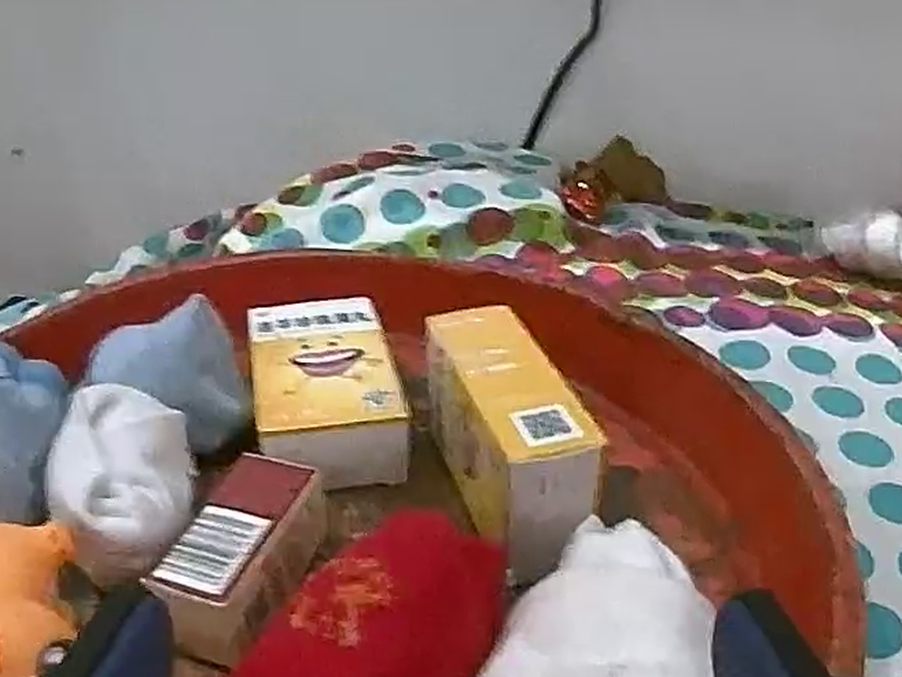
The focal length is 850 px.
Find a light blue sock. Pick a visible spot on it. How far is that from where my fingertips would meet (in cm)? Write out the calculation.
Where the fingertips would meet: at (438, 579), depth ≈ 13.1 cm
Light blue sock: at (181, 357), depth ≈ 28.6 cm
Ahead = object depth - fingertip depth = 28.6 - 13.1 = 15.5 cm
Right of the fingertips ≈ -9.0 cm
Down from the fingertips ≈ -3.5 cm
Total distance = √(ahead² + right² + down²) = √(15.5² + (-9.0)² + (-3.5)²) = 18.3 cm
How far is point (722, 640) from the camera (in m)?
0.110
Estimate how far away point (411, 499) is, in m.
0.291
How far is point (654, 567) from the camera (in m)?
0.199
